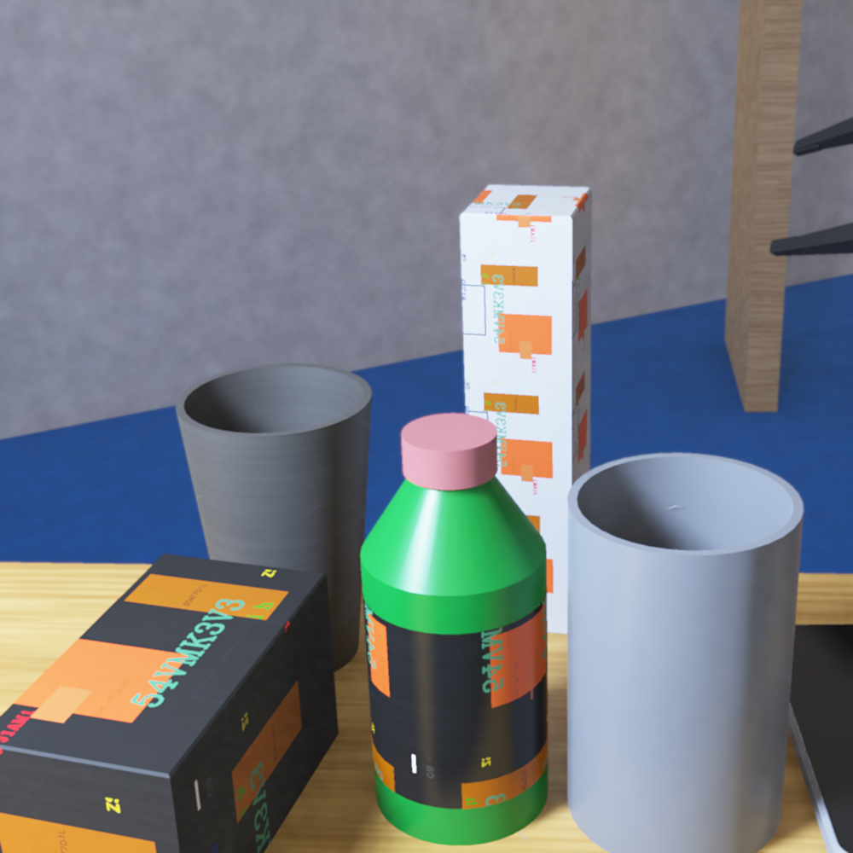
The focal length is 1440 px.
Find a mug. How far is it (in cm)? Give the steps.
Location: (680, 652)
Edges: (567, 652), (792, 652)
Size in pixels = 792 - 567 = 225 px
Real size ≈ 7.0 cm
Distance from the camera = focal length × real size / size in pixels = 1440 × 7.0 / 225 = 44.8 cm
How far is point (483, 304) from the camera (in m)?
0.546
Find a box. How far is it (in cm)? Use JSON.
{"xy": [532, 351], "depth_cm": 54.8}
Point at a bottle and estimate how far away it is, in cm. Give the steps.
Location: (456, 643)
Edges: (365, 631), (546, 628)
Size in pixels = √((546 - 365)² + (631 - 628)²) = 181 px
Real size ≈ 5.9 cm
Distance from the camera = focal length × real size / size in pixels = 1440 × 5.9 / 181 = 46.9 cm
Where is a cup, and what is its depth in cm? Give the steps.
Location: (285, 476)
Edges: (198, 511), (365, 520)
Size in pixels = √((365 - 198)² + (520 - 511)²) = 167 px
Real size ≈ 6.4 cm
Distance from the camera = focal length × real size / size in pixels = 1440 × 6.4 / 167 = 55.2 cm
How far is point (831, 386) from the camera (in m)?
3.112
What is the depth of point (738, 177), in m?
3.125
